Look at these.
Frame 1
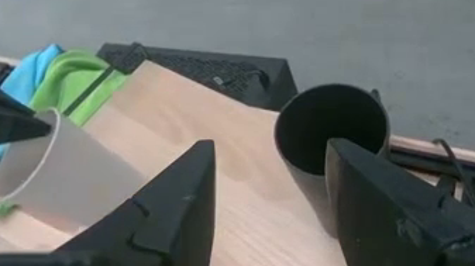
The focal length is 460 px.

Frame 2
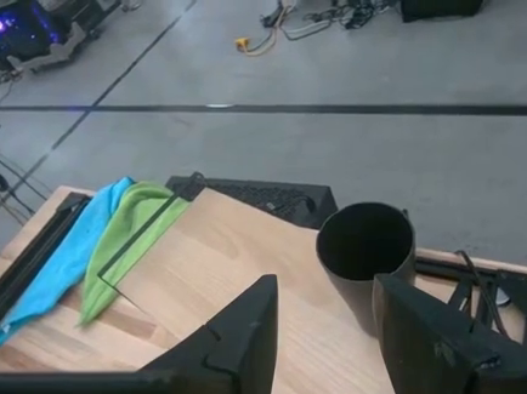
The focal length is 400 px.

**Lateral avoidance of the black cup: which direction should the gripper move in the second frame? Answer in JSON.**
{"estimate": "left"}

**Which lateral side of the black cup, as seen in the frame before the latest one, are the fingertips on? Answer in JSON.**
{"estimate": "left"}

